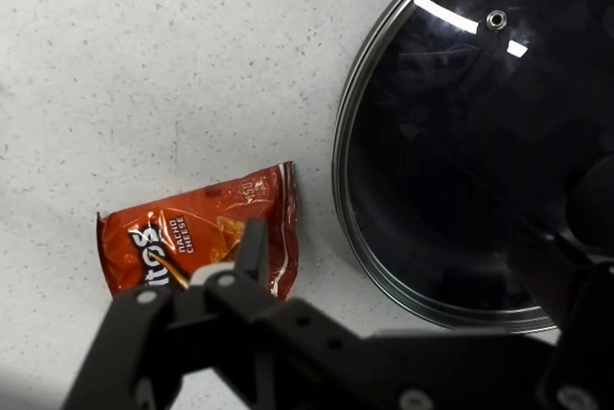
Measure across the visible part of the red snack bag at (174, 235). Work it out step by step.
Actual span ≈ 13.7 cm
Edges: (97, 239), (294, 230)
Span in pixels = √((294 − 97)² + (239 − 230)²) = 197 px
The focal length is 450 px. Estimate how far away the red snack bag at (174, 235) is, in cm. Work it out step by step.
Distance = focal length × actual span / span in pixels = 450 × 13.7 / 197 = 31.3 cm
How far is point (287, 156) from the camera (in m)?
0.326
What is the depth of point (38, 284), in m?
0.353
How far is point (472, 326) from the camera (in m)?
0.329
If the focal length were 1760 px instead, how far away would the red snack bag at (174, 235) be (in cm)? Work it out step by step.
Distance = focal length × actual span / span in pixels = 1760 × 13.7 / 197 = 122.4 cm
